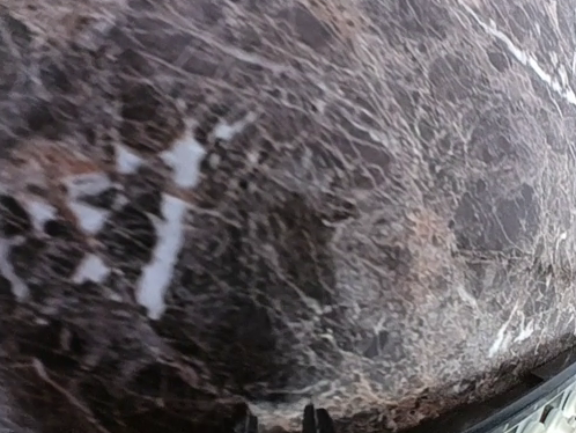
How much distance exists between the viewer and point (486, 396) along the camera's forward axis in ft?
0.520

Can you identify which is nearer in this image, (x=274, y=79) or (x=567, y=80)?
(x=274, y=79)

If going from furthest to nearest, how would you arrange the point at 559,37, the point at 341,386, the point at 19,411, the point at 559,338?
the point at 559,338, the point at 559,37, the point at 341,386, the point at 19,411

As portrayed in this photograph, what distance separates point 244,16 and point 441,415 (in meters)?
0.157

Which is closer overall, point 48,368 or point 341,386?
point 48,368

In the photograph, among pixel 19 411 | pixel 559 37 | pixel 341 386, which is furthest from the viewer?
pixel 559 37

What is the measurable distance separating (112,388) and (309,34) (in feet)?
0.313

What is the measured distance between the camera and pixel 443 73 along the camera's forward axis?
0.116 meters

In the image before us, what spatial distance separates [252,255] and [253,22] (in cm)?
5.4

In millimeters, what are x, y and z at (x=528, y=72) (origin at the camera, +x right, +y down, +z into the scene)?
(105, -62, 144)

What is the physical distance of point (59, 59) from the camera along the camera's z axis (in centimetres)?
6.5

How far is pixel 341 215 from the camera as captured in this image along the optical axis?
10.2 cm

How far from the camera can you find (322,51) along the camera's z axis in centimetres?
9.3

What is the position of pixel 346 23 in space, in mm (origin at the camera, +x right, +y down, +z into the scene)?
(16, -51, 96)

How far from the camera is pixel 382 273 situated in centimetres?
11.1

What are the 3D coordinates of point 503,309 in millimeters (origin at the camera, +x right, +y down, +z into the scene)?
(94, 40, 153)

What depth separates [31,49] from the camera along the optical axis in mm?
61

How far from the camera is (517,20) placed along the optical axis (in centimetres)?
13.8

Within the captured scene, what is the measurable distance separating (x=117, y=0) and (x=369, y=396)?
0.422 ft

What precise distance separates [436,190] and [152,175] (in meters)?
0.085

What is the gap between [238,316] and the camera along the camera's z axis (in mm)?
91

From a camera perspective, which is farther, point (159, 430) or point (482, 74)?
point (482, 74)
